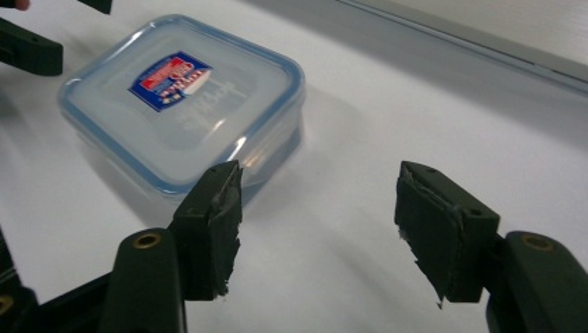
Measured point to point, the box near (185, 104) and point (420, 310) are 14.4 cm apart.
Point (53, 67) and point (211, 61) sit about 9.2 cm from each other.
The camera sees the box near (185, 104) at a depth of 14.5 cm.
